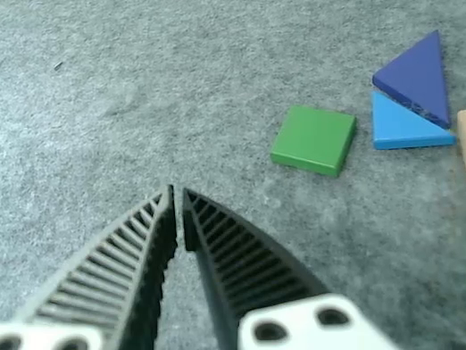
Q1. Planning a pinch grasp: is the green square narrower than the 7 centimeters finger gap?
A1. yes

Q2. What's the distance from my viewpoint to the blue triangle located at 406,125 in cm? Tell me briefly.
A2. In camera coordinates, the blue triangle located at 406,125 has a depth of 20.1 centimeters.

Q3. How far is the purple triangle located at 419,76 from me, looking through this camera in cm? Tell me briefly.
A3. The camera sees the purple triangle located at 419,76 at a depth of 21.5 centimeters.

